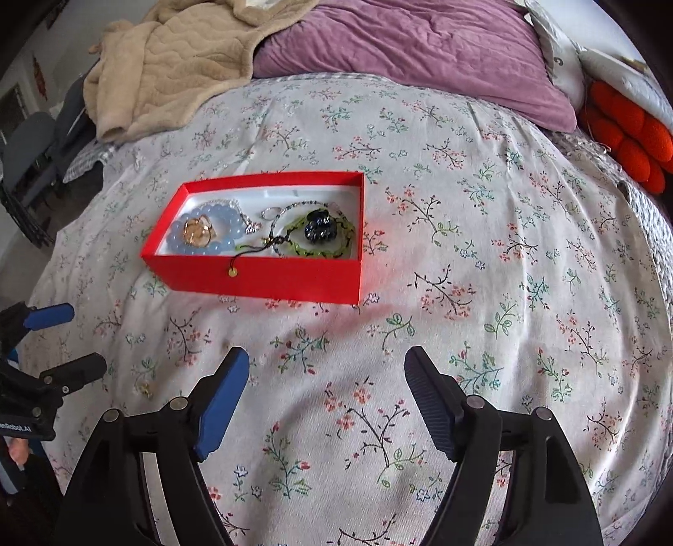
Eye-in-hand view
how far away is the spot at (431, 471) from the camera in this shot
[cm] 12.5 cm
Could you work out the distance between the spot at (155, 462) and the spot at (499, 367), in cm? 27.1 cm
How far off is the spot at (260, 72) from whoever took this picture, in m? 0.477 m
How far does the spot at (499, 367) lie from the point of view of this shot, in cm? 15.4 cm
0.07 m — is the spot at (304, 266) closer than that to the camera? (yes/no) no
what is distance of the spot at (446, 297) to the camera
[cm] 19.1 cm
